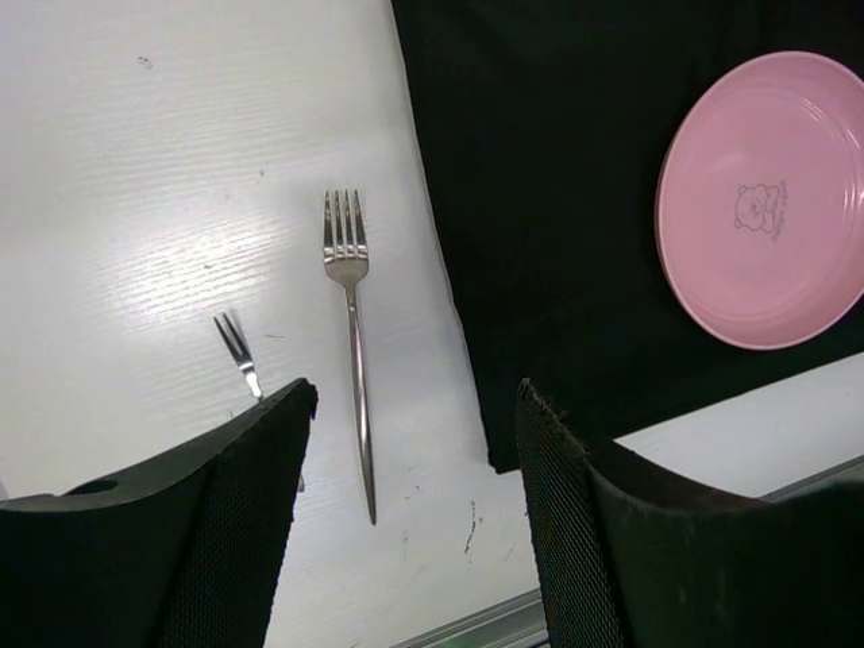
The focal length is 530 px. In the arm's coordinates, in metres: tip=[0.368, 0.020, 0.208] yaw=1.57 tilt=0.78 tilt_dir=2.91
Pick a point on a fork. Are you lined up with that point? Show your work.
Fork: at (346, 253)
Going straight down, the gripper lands at: (357, 318)
Offset right in the image ≈ -0.007 m
Offset up in the image ≈ 0.041 m
Image right, in the arm's axes = (cos(yaw), sin(yaw)) = (cos(1.57), sin(1.57)) = (0.001, 1.000)
Image up, in the arm's axes = (-sin(yaw), cos(yaw)) = (-1.000, 0.001)
Move = offset right × image right + offset up × image up = -0.007 × (0.001, 1.000) + 0.041 × (-1.000, 0.001) = (-0.041, -0.007) m
Target = tip + move = (0.368, 0.020) + (-0.041, -0.007) = (0.327, 0.013) m
Distance to move = √((-0.041)² + (-0.007)²) = 0.042 m
Lined up (within 0.02 m)? 0.042 ≥ 0.02, so no
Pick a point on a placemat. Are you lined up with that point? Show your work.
Placemat: at (550, 104)
Going straight down, the gripper lands at: (357, 318)
Offset right in the image ≈ 0.122 m
Offset up in the image ≈ 0.136 m
Image right, in the arm's axes = (cos(yaw), sin(yaw)) = (cos(1.57), sin(1.57)) = (0.001, 1.000)
Image up, in the arm's axes = (-sin(yaw), cos(yaw)) = (-1.000, 0.001)
Move = offset right × image right + offset up × image up = 0.122 × (0.001, 1.000) + 0.136 × (-1.000, 0.001) = (-0.136, 0.122) m
Target = tip + move = (0.368, 0.020) + (-0.136, 0.122) = (0.232, 0.142) m
Distance to move = √((-0.136)² + 0.122²) = 0.183 m
Lined up (within 0.02 m)? 0.183 ≥ 0.02, so no
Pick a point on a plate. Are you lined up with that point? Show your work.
Plate: at (760, 195)
Going straight down, the gripper lands at: (357, 318)
Offset right in the image ≈ 0.289 m
Offset up in the image ≈ 0.086 m
Image right, in the arm's axes = (cos(yaw), sin(yaw)) = (cos(1.57), sin(1.57)) = (0.001, 1.000)
Image up, in the arm's axes = (-sin(yaw), cos(yaw)) = (-1.000, 0.001)
Move = offset right × image right + offset up × image up = 0.289 × (0.001, 1.000) + 0.086 × (-1.000, 0.001) = (-0.086, 0.289) m
Target = tip + move = (0.368, 0.020) + (-0.086, 0.289) = (0.282, 0.309) m
Distance to move = √((-0.086)² + 0.289²) = 0.302 m
Lined up (within 0.02 m)? 0.302 ≥ 0.02, so no
